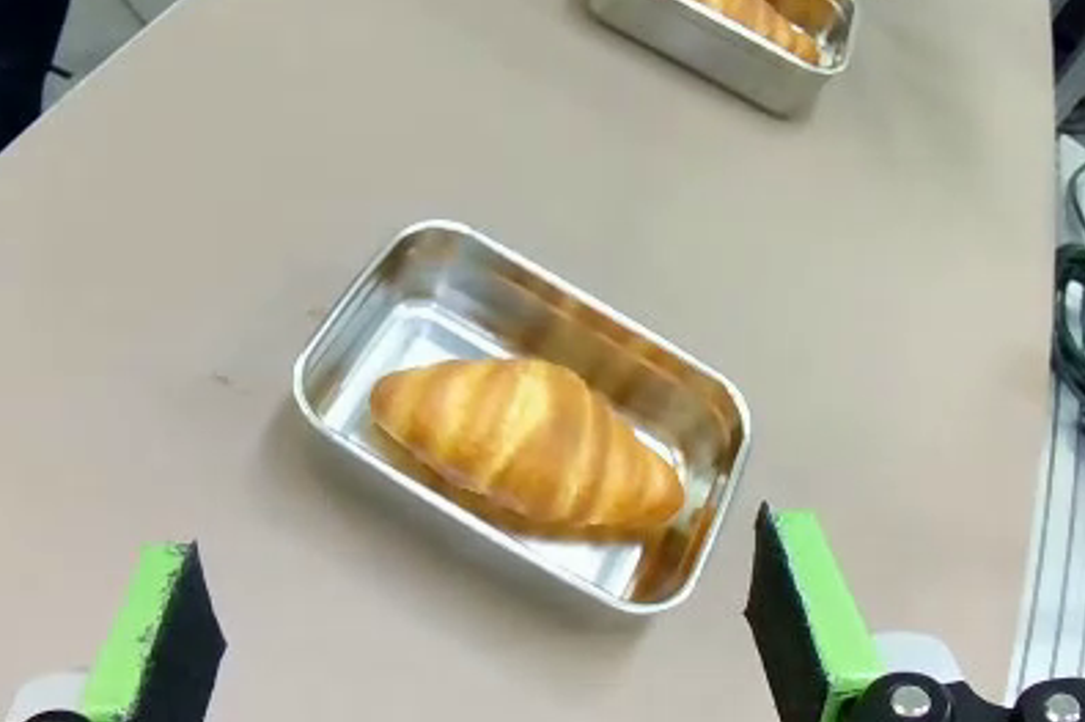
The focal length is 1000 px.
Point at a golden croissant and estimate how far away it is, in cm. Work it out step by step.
Pixel: (509, 429)
Edges: (402, 373), (677, 510)
Apparent size = sqrt((677 - 402)^2 + (510 - 373)^2) = 307 px
Actual size: about 14.0 cm
Distance from the camera = focal length * actual size / apparent size = 1000 * 14.0 / 307 = 45.6 cm
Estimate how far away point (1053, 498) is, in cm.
70.1
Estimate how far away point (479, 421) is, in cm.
42.5
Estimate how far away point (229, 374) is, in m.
0.451
